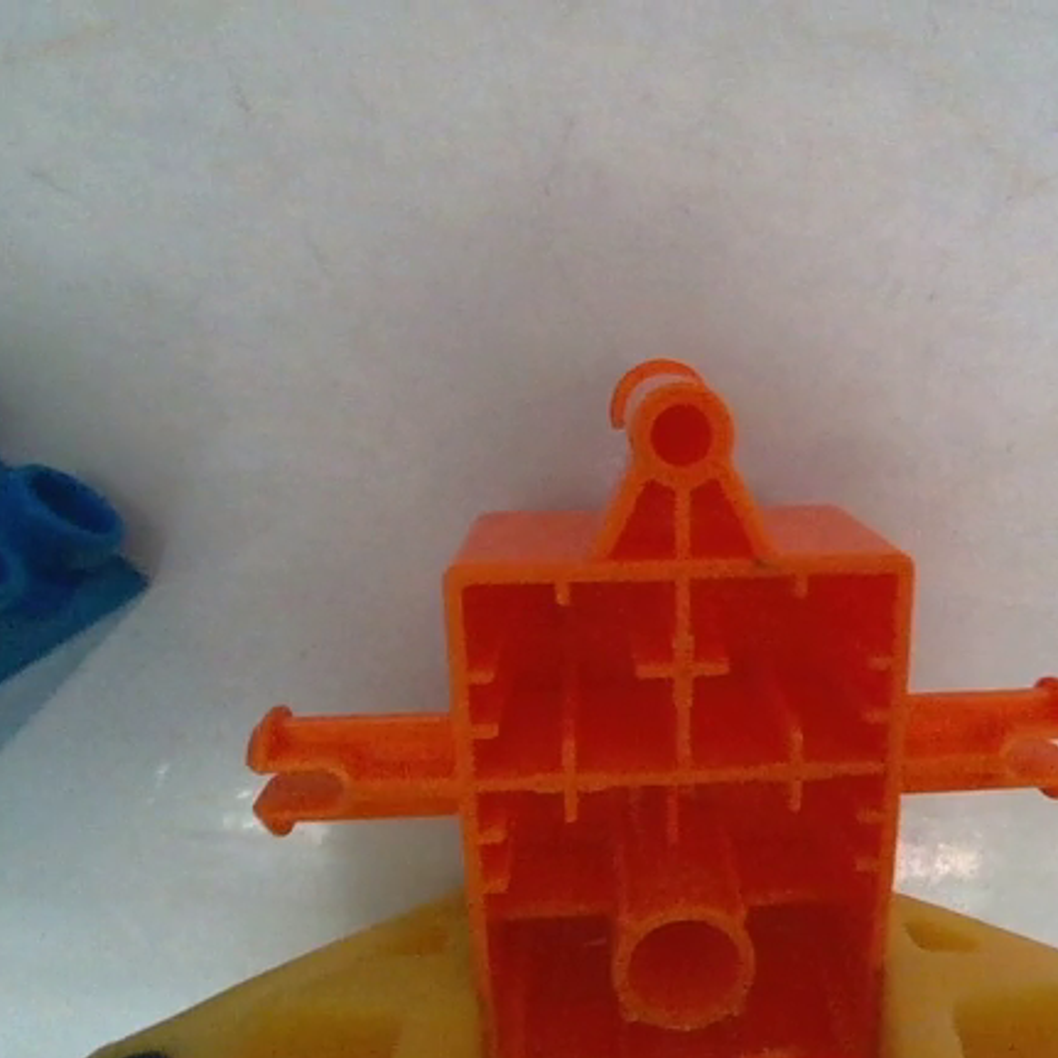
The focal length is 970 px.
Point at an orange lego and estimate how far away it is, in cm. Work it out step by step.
Pixel: (683, 737)
Edges: (448, 576), (878, 1030)
Apparent size = √((878 - 448)² + (1030 - 576)²) = 625 px
Physical size ≈ 4.3 cm
Distance from the camera = focal length · physical size / apparent size = 970 · 4.3 / 625 = 6.7 cm
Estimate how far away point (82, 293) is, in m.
0.079
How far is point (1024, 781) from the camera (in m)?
0.076
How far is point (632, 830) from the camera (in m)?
0.074
